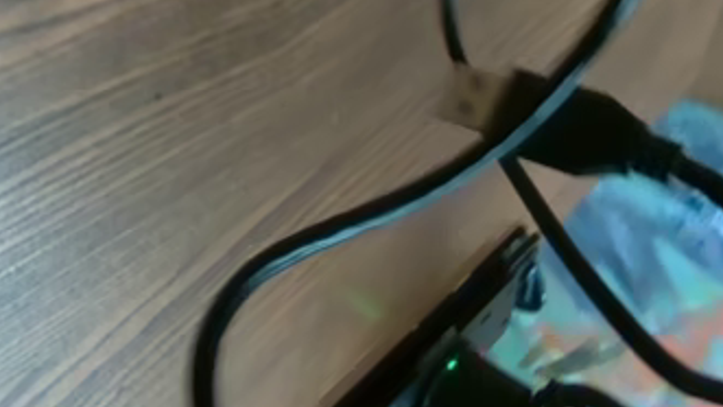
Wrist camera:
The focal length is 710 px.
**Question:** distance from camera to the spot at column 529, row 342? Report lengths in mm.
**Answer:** 1333

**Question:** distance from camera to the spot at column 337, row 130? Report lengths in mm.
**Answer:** 335

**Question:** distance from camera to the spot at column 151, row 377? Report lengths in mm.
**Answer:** 308

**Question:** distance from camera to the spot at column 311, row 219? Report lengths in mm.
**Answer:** 352

